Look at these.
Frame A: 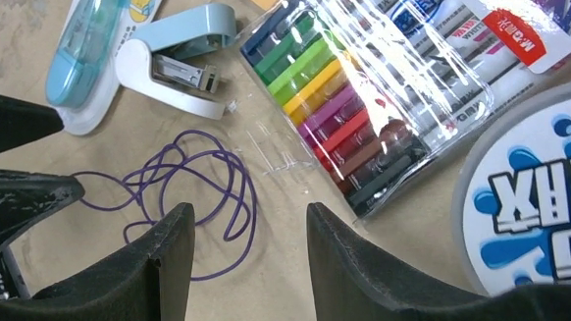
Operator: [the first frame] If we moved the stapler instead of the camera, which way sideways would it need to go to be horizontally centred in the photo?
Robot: right
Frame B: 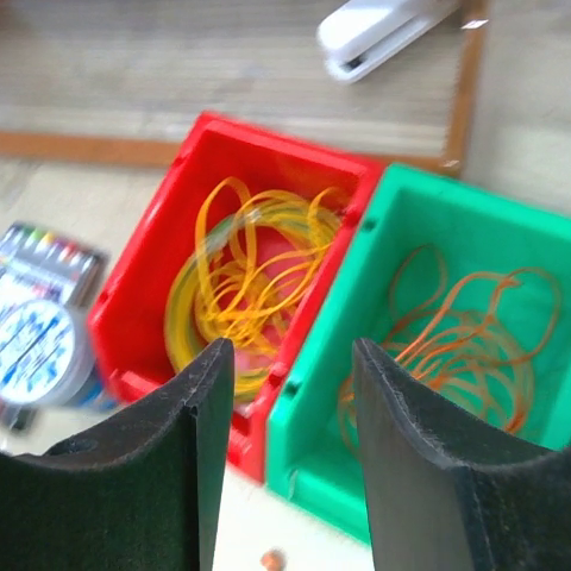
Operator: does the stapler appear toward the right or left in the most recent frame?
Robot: right
